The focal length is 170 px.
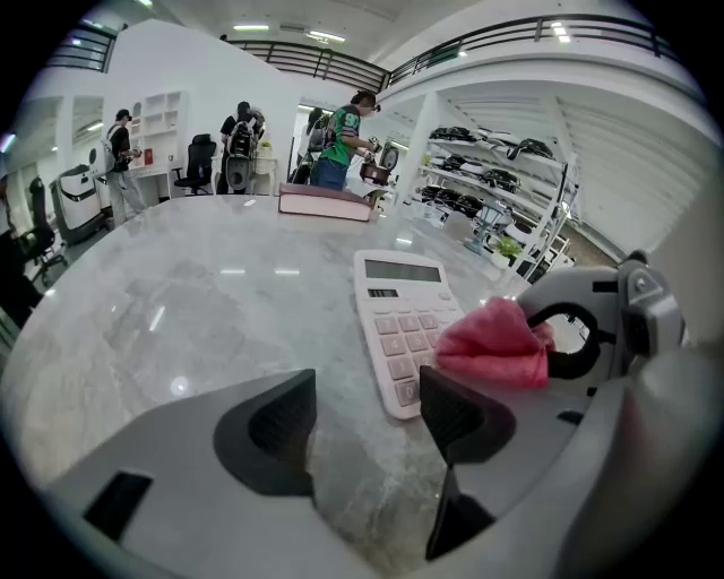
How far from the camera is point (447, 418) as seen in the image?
63 millimetres

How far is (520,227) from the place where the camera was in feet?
3.925

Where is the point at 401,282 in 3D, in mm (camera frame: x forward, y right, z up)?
(174, 36, 6)

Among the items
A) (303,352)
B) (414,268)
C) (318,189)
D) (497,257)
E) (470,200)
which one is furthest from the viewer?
(470,200)

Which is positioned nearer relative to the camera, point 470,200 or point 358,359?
point 358,359

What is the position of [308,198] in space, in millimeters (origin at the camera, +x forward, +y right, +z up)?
(337, -126, 195)

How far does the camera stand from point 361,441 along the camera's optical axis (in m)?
0.082

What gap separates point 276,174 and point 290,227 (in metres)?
3.109

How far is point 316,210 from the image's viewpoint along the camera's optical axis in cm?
36.2

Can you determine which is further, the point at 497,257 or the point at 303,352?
the point at 497,257

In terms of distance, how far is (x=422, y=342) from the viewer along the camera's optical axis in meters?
0.133

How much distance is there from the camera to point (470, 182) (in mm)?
1522

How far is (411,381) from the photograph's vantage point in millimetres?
108

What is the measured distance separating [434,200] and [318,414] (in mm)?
2437

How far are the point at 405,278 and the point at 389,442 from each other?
0.145m

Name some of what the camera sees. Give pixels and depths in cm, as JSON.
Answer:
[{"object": "closed book", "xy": [326, 202], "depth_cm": 35.9}, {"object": "cloth", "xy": [494, 347], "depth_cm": 9.7}]

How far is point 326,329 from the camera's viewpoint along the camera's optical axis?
14.2 cm

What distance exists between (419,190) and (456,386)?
300.4 centimetres
